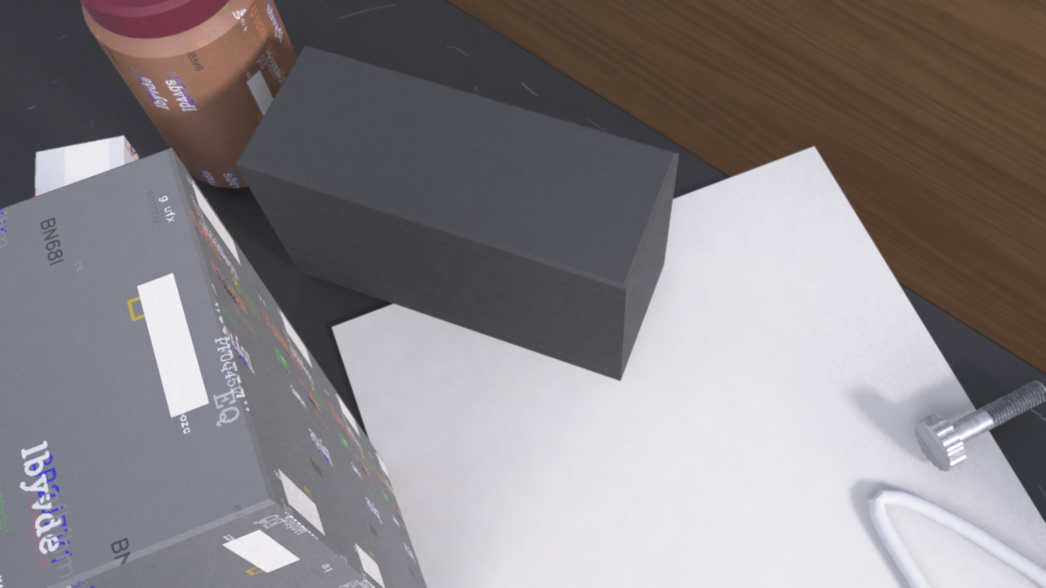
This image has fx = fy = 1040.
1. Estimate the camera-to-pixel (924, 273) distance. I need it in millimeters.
1002
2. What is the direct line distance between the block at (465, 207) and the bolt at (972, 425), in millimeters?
188
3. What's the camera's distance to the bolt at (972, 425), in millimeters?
354
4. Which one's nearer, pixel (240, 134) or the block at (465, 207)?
block at (465, 207)
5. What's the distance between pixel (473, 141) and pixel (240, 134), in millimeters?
109
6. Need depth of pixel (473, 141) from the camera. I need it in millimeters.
334
